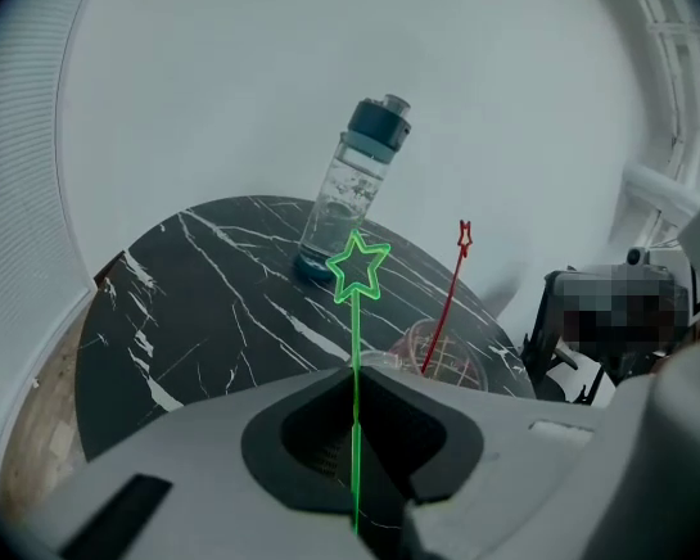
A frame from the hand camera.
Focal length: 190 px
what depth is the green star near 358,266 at 399 mm
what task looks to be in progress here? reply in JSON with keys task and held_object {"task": "handling a star-tipped stick over a table, possibly to put it in the container", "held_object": "green star-tipped stick"}
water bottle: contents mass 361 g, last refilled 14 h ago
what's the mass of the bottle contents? 361 g
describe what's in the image A gripper holds a green star-tipped stick over a dark marble-patterned table with a clear water bottle and a clear container with a red stick in it, against a pale wall.
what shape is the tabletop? The tabletop is rounded.
